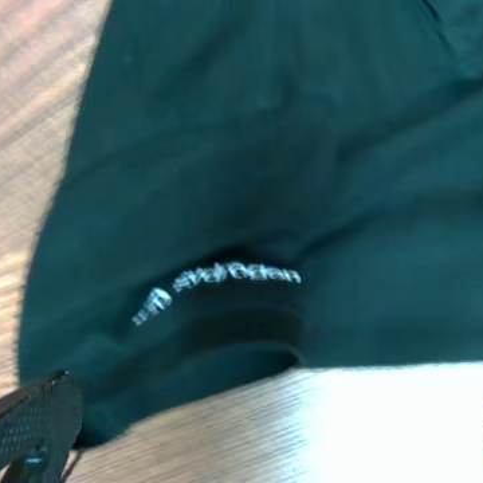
Lining my fingers up with the black fabric at (396, 176) takes a sideways move of 5.0 centimeters to the right.
Measured from the camera, the black fabric at (396, 176) is 20.4 centimeters away.
